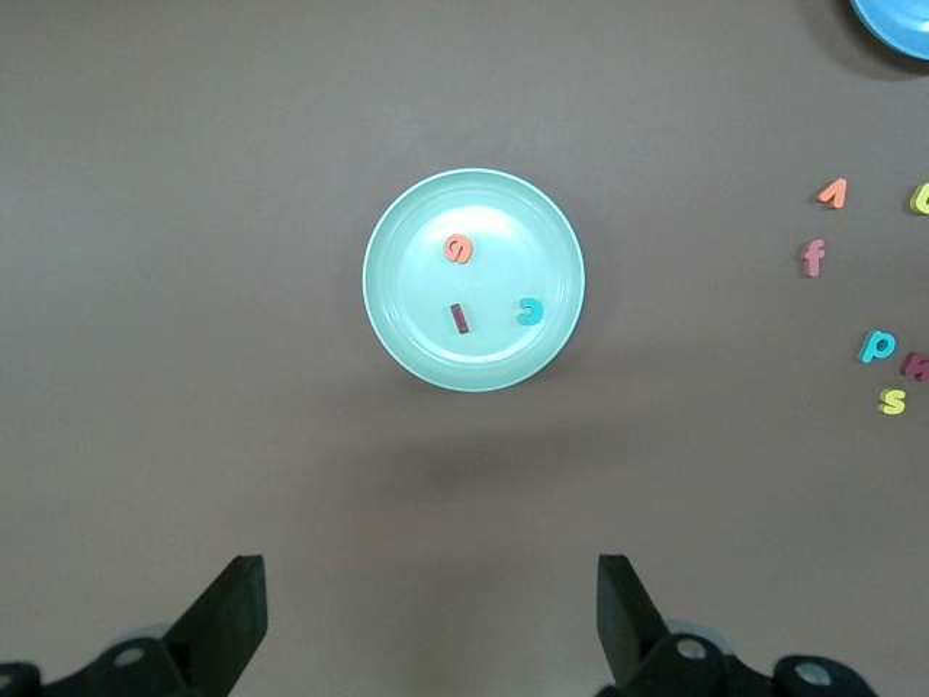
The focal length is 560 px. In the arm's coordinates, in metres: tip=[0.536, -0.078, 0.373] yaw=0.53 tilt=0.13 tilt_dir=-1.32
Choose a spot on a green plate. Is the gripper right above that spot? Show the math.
Green plate: at (475, 325)
Where the gripper would land: (471, 337)
Offset right in the picture: about 0.003 m
Offset up in the picture: about 0.011 m
Picture right, in the arm's axes = (cos(yaw), sin(yaw)) = (cos(0.53), sin(0.53)) = (0.863, 0.506)
Picture up, in the arm's axes = (-sin(yaw), cos(yaw)) = (-0.506, 0.863)
Move = offset right * picture right + offset up * picture up = 0.003 * (0.863, 0.506) + 0.011 * (-0.506, 0.863) = (-0.003, 0.011) m
Target = tip + move = (0.536, -0.078) + (-0.003, 0.011) = (0.533, -0.067) m
Distance to move = sqrt((-0.003)^2 + 0.011^2) = 0.011 m
Lined up (within 0.02 m)? 0.011 < 0.02, so yes
